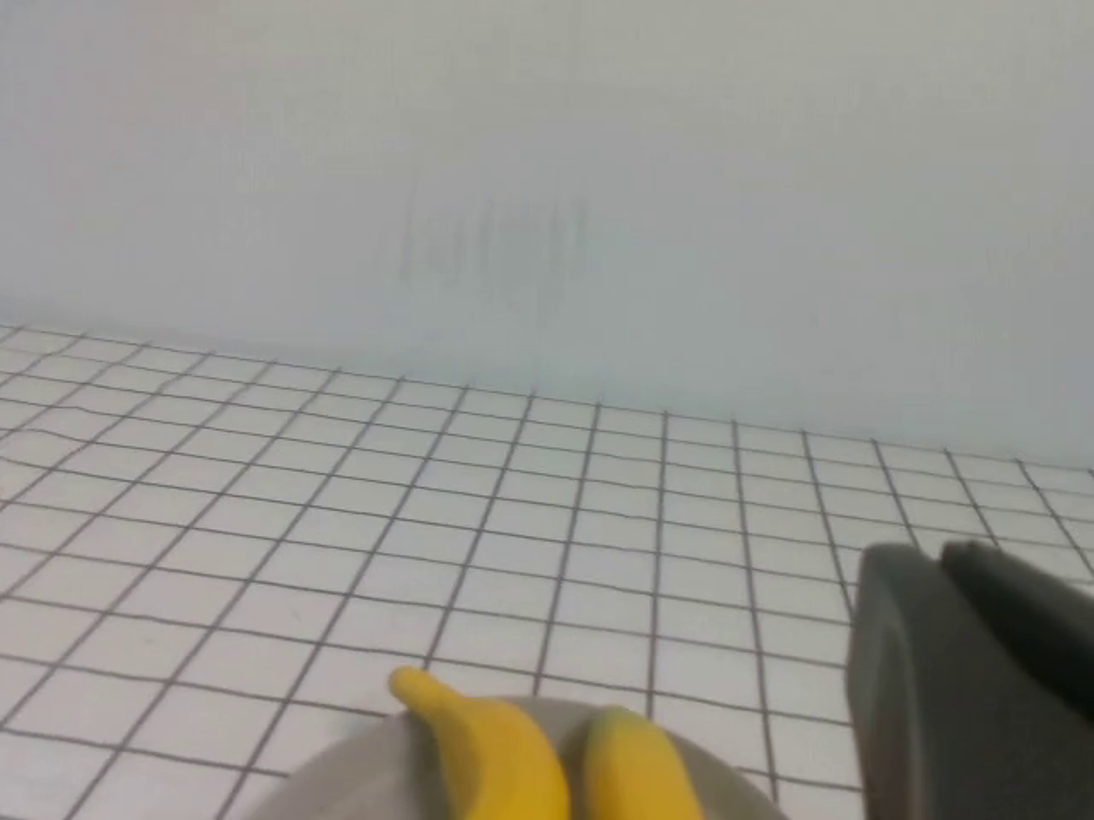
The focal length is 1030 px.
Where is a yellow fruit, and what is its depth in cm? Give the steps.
Pixel: (506, 738)
Opposite edges: (441, 763), (532, 719)
Size in pixels = sqrt((532 - 441)**2 + (763 - 719)**2) = 101 px
Physical size ~ 3.6 cm
Distance = focal length * physical size / size in pixels = 1030 * 3.6 / 101 = 36.7 cm
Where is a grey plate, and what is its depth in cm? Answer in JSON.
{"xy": [382, 773], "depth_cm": 37.5}
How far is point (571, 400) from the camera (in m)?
0.767
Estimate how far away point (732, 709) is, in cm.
44.8
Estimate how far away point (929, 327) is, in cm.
70.5
